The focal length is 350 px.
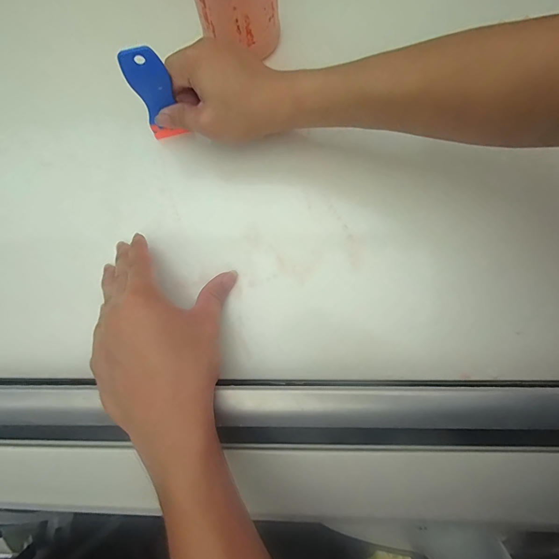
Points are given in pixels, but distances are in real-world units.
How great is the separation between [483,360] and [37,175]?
1.228 metres

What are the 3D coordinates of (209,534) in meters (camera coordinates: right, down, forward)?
(-0.042, 0.154, 0.212)

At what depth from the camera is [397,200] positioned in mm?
363

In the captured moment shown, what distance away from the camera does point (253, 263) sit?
0.333 metres

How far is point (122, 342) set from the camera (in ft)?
0.817

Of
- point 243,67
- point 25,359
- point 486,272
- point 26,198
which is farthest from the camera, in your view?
point 26,198

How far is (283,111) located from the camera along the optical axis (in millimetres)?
301

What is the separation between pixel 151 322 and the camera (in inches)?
9.78

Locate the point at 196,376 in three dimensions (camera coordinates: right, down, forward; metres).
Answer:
(-0.057, 0.067, 0.242)

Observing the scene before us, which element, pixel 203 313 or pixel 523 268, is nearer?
pixel 203 313

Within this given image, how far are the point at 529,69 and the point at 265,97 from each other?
0.617 feet

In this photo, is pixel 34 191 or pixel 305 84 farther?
pixel 34 191

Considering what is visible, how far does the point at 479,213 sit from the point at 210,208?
0.277 meters

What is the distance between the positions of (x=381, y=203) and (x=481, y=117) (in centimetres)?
12.0

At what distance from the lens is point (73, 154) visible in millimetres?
1108

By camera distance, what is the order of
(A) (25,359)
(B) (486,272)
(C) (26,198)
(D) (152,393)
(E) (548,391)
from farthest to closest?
(C) (26,198) > (A) (25,359) > (B) (486,272) > (E) (548,391) > (D) (152,393)

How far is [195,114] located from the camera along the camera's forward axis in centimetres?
32.3

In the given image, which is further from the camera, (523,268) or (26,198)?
(26,198)

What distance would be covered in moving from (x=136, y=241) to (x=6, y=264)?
2.653ft

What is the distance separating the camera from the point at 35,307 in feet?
2.995

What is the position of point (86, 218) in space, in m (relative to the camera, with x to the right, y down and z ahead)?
(-0.583, -0.184, 1.062)

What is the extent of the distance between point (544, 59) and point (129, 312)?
314 millimetres

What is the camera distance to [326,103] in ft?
0.947
